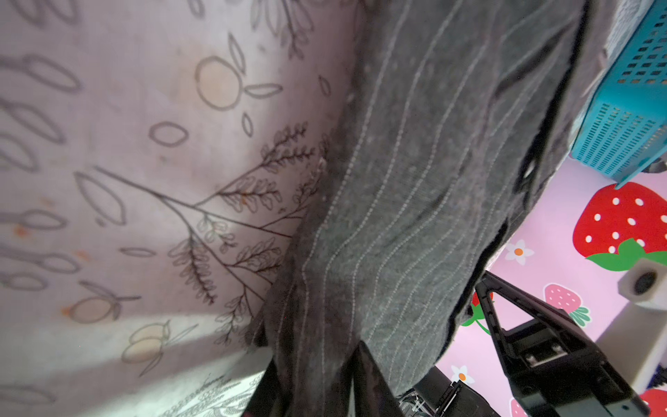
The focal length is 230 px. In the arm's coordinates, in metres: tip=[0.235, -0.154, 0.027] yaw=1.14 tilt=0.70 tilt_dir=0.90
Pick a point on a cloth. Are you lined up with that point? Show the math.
Cloth: at (448, 148)
Going straight down, the gripper lands at: (295, 319)
Gap right in the picture ≈ 0.029 m
Gap up in the picture ≈ 0.076 m
Picture right, in the arm's axes = (cos(yaw), sin(yaw)) = (cos(1.14), sin(1.14)) = (0.418, 0.909)
Picture up, in the arm's axes = (-sin(yaw), cos(yaw)) = (-0.909, 0.418)
Move = gap right * picture right + gap up * picture up = 0.029 * (0.418, 0.909) + 0.076 * (-0.909, 0.418) = (-0.057, 0.058) m
Target = tip + move = (0.235, -0.154) + (-0.057, 0.058) = (0.178, -0.096) m
Length of the move = sqrt((-0.057)^2 + 0.058^2) = 0.081 m
Lined up (within 0.02 m)? 0.081 >= 0.02, so no
